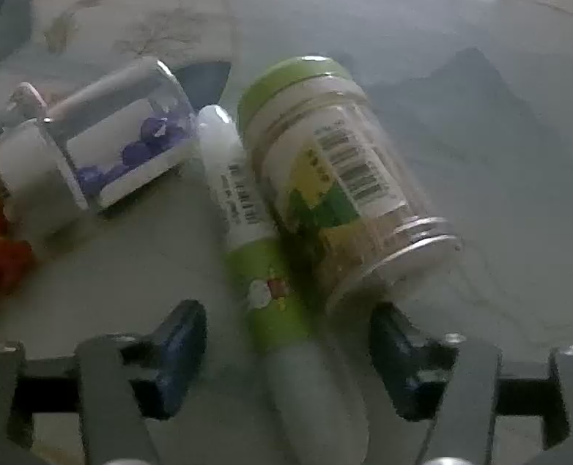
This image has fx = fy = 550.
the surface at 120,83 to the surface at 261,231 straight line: 0.07 m
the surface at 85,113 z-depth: 0.18 m
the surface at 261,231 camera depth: 0.17 m
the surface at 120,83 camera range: 0.18 m
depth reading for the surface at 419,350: 0.11 m
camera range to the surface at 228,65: 0.24 m
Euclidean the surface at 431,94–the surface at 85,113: 0.14 m
